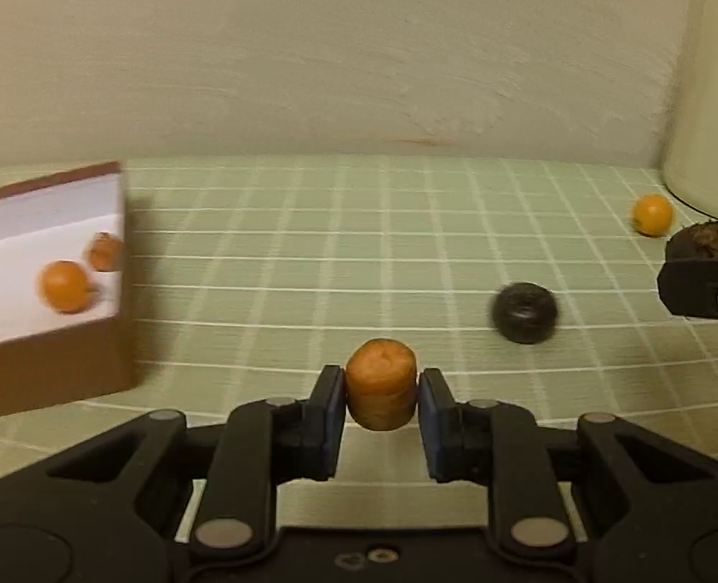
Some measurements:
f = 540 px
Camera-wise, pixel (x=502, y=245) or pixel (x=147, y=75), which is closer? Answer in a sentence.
Pixel (x=502, y=245) is nearer the lens.
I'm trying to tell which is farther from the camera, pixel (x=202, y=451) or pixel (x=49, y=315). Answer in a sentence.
That's pixel (x=49, y=315).
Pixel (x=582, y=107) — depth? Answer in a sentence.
I'd say 18.7 inches.
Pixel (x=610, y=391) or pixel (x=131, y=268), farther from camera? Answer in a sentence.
Pixel (x=131, y=268) lies farther out.
